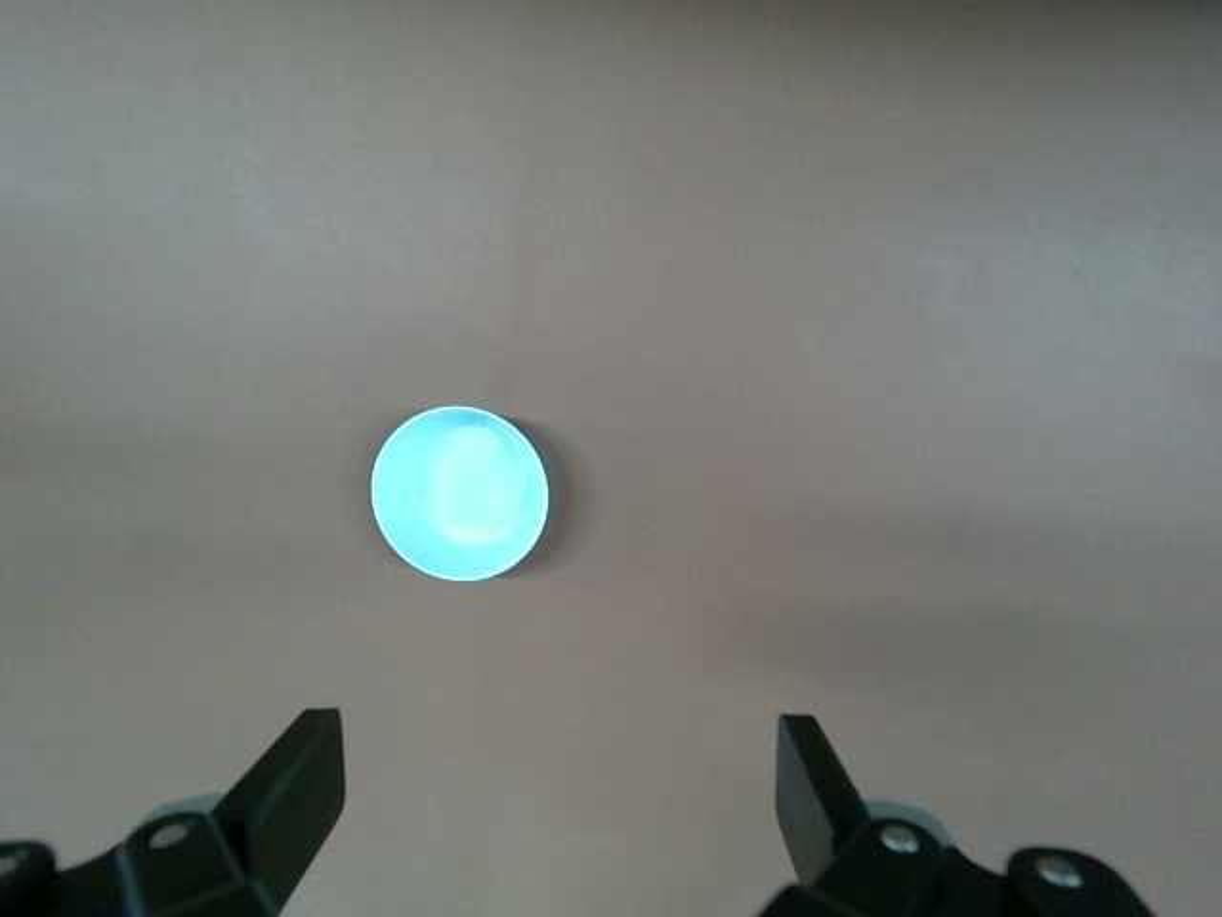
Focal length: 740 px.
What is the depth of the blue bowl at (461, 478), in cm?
50.5
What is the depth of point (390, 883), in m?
0.592
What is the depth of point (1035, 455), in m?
0.517
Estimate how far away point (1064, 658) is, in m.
0.537
